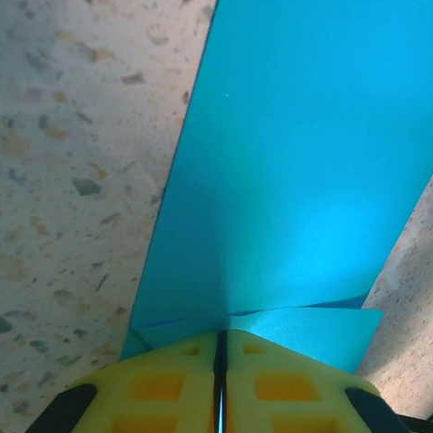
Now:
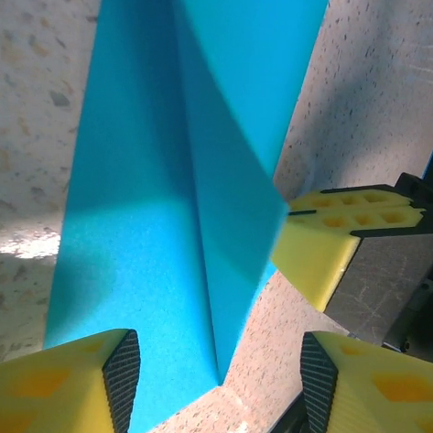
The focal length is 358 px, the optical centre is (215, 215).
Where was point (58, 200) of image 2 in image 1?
[90, 300]
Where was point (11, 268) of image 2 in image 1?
[35, 376]
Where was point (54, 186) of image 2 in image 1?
[84, 285]
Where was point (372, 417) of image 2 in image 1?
on the gripper
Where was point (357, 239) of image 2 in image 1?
moved
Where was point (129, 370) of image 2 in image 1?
on the gripper
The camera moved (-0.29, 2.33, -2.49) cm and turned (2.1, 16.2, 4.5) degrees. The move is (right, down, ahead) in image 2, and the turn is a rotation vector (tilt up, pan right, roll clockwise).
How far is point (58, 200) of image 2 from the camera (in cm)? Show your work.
In image 1: (90, 300)
Lens distortion: small
With the camera's turn undone = (90, 300) rotated by (-2.1, -16.2, -4.5) degrees = (-33, 344)
Disparity in y = 344 − 200 = 144 px
Pixels from centre = 344 − 215 = 129 px
Depth = (focal length × move down − pixels from centre × move ahead) / disparity = (358 × 2.33 − 129 × (-2.49)) / 144 = (834.14 − (-321.21)) / 144 = 1155.35 / 144 = 8.0 cm
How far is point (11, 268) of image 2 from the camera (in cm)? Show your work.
In image 1: (35, 376)
Lens distortion: small
With the camera's turn undone = (35, 376) rotated by (-2.1, -16.2, -4.5) degrees = (-105, 451)
Disparity in y = 451 − 268 = 183 px
Pixels from centre = 451 − 215 = 236 px
Depth = (focal length × move down − pixels from centre × move ahead) / disparity = (358 × 2.33 − 236 × (-2.49)) / 183 = (834.14 − (-587.64)) / 183 = 1421.78 / 183 = 7.8 cm
